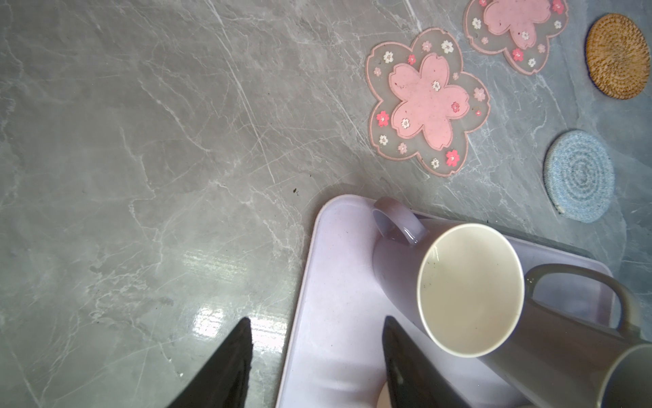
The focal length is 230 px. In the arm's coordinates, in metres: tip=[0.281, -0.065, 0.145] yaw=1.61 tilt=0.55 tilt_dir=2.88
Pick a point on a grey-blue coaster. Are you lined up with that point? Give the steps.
Grey-blue coaster: at (578, 167)
Spot straight below the gripper: (290, 263)
Error right in the picture ~ 0.354 m
Error up in the picture ~ 0.098 m
Picture right, in the arm's axes = (cos(yaw), sin(yaw)) = (cos(1.61), sin(1.61)) = (-0.039, 0.999)
Picture up, in the arm's axes = (-sin(yaw), cos(yaw)) = (-0.999, -0.039)
Move = error right * picture right + error up * picture up = 0.354 * (-0.039, 0.999) + 0.098 * (-0.999, -0.039) = (-0.112, 0.350) m
New position = tip + move = (0.281, -0.065) + (-0.112, 0.350) = (0.169, 0.285) m
Length of the move = sqrt((-0.112)**2 + 0.350**2) = 0.367 m
Lined up (within 0.02 m)? 0.367 >= 0.02, so no
